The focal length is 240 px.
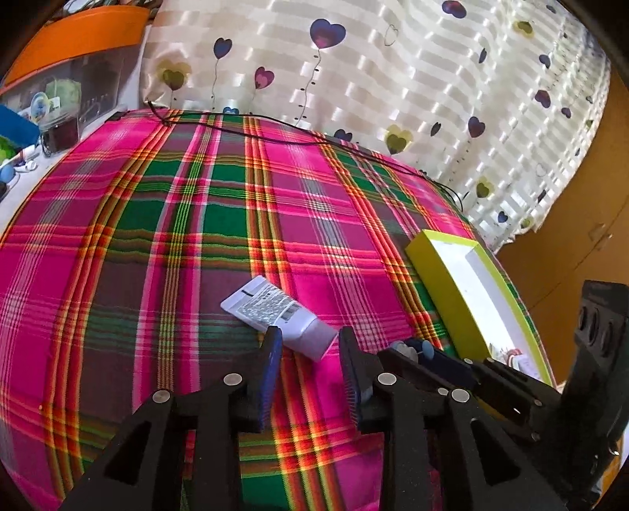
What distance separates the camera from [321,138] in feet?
1.354

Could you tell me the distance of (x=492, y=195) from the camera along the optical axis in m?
0.646

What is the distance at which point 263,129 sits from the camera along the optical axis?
353 millimetres

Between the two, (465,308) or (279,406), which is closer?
(279,406)

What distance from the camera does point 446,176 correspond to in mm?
636

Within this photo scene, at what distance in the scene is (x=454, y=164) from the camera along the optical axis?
23.75 inches

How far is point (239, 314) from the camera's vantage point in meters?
0.143

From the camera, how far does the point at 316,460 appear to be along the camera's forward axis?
0.104 meters

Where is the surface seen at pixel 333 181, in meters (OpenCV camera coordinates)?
(0.028, -0.119, 0.309)

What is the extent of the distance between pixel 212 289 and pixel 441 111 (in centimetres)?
61.8

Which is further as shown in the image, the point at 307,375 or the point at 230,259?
the point at 230,259

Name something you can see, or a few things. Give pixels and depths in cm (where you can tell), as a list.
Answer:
- shallow rectangular box (444, 291): 21.1 cm
- thin black cable (278, 141)
- striped satin curtain (393, 79): 37.4 cm
- soft white squeeze tube (275, 311): 14.1 cm

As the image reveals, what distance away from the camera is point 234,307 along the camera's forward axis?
5.76 inches

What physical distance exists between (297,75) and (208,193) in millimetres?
342

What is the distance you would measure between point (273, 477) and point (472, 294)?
0.979ft

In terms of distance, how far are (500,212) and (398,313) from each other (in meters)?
0.869

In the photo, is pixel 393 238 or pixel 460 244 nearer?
pixel 393 238

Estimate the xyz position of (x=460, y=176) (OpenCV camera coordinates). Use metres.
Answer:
(0.448, -0.285, 0.599)
